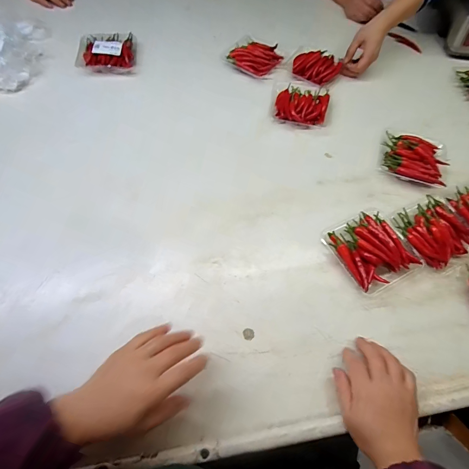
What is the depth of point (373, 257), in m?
0.486
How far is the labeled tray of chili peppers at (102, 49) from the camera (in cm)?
71.4
